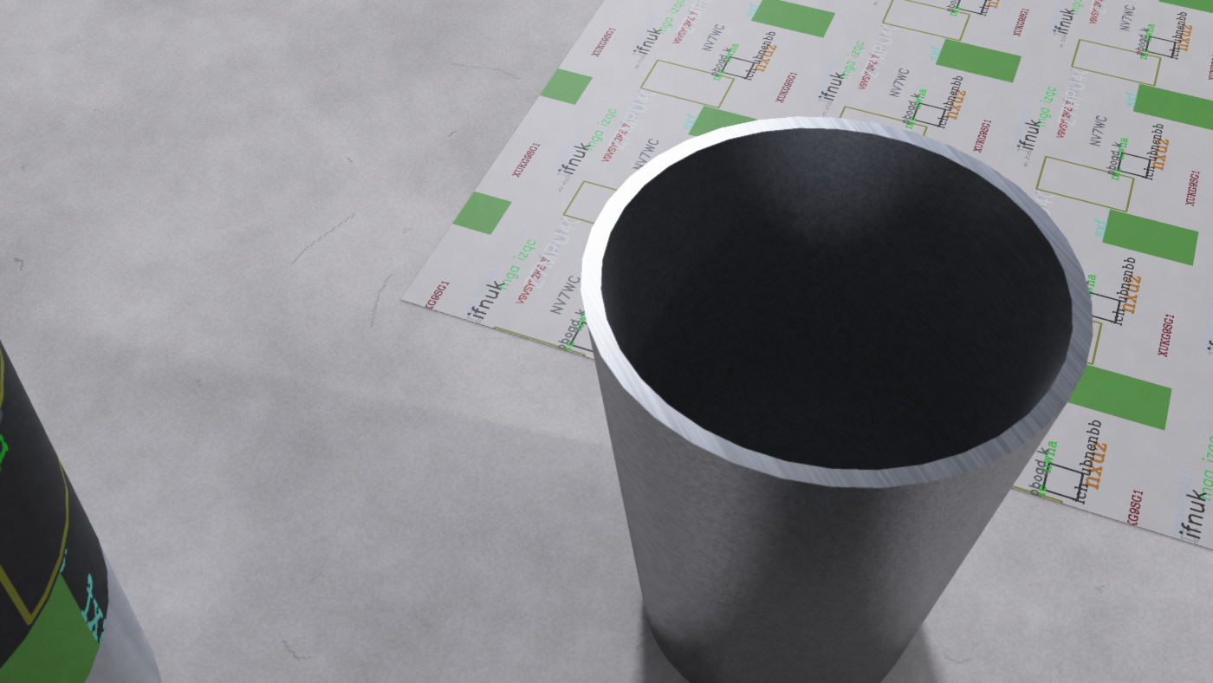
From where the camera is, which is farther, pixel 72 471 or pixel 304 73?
pixel 304 73

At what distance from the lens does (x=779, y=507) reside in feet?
0.65

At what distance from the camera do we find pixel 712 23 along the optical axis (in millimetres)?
411

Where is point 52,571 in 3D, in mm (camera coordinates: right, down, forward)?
(-84, 35, 212)

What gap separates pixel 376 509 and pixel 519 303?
66 millimetres

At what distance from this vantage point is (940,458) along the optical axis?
0.26m

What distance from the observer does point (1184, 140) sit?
37.7 centimetres

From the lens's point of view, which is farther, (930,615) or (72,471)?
(72,471)

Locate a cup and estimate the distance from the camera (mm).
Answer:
[825, 361], 273 mm

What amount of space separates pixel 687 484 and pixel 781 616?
3.7 centimetres

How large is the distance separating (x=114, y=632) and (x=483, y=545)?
0.08m

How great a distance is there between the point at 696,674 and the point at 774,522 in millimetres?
75

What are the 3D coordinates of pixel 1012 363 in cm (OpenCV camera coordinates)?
(6.8, 0.4, 23.3)

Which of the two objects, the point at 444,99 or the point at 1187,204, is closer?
the point at 1187,204

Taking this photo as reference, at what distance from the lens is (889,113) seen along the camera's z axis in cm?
38.5

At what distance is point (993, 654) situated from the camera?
27.5 centimetres

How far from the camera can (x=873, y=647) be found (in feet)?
0.80

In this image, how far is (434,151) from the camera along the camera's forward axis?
374 mm
